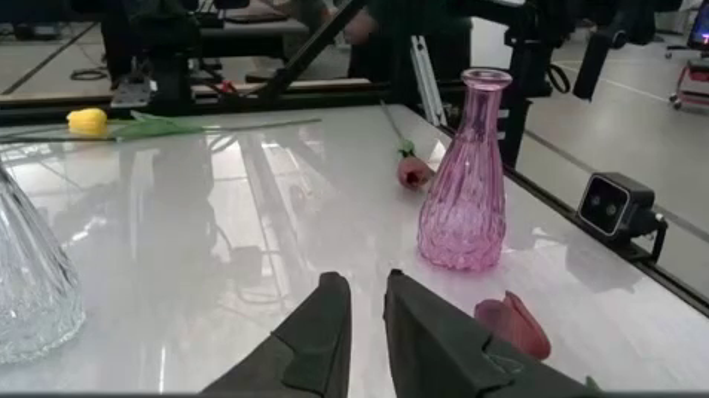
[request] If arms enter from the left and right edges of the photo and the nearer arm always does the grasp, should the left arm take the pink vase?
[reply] no
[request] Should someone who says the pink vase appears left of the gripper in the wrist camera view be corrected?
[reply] yes
